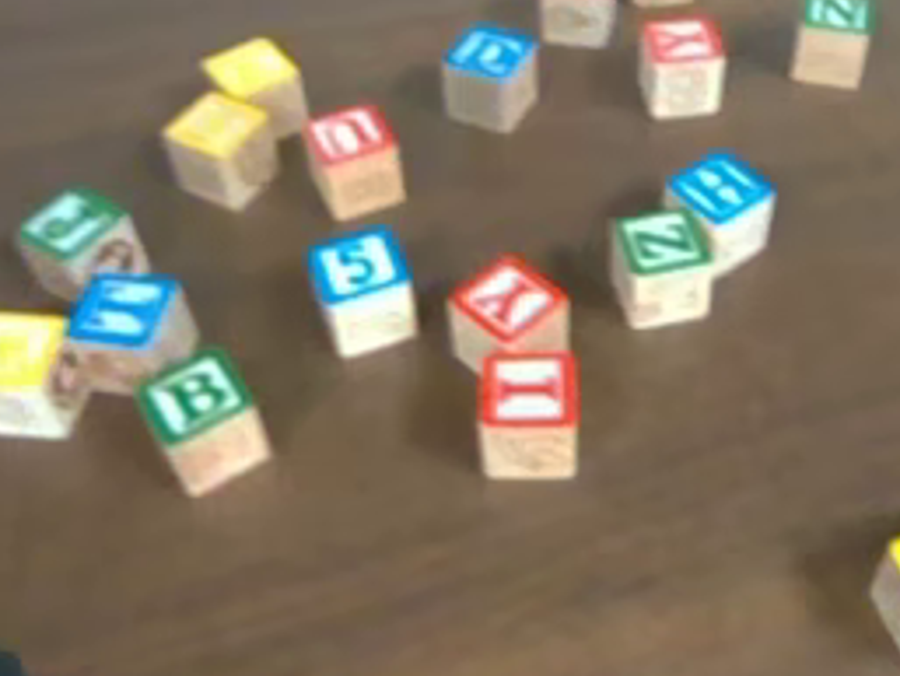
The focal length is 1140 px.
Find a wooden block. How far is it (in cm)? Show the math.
Position in the image: (530, 390)
Edges: (528, 355), (528, 478)
Apparent size = 478 - 355 = 123 px
Physical size ≈ 4.0 cm
Depth = focal length × physical size / apparent size = 1140 × 4.0 / 123 = 37.1 cm
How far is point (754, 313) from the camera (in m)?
0.432
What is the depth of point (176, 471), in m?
0.385
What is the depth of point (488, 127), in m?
0.500
